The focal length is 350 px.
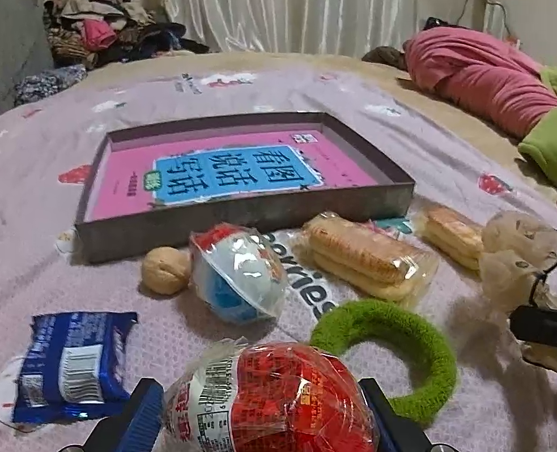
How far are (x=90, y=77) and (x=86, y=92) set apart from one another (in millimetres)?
605

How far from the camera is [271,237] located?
0.286 meters

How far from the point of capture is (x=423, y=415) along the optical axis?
0.428 ft

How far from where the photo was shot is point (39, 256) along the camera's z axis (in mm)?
243

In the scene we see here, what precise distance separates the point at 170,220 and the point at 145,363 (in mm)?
123

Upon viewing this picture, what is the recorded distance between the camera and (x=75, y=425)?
0.425 ft

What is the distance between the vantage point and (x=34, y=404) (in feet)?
0.422

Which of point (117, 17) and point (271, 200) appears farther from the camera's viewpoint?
point (117, 17)

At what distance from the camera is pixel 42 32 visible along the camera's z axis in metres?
1.161

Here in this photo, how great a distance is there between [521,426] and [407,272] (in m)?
0.120

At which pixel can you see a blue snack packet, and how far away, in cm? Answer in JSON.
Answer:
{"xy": [71, 367], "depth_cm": 13.9}

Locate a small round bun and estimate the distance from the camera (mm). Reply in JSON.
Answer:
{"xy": [166, 271], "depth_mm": 222}

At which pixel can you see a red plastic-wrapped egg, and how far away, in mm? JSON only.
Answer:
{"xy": [272, 418], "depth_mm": 82}

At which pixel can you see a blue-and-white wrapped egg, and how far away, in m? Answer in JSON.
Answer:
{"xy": [238, 273], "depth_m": 0.184}

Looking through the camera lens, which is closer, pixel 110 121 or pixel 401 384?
pixel 401 384

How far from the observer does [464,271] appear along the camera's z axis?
246mm

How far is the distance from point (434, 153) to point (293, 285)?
0.358 metres

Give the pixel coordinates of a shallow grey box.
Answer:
(255,220)

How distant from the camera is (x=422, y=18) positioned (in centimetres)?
268.0

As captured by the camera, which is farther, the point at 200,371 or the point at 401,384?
the point at 401,384

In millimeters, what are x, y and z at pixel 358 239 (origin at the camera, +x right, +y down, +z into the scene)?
(53, 8, 229)

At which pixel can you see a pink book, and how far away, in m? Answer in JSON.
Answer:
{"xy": [233, 171], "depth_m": 0.373}

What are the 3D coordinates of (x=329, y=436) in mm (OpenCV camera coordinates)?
(14, 55, 80)
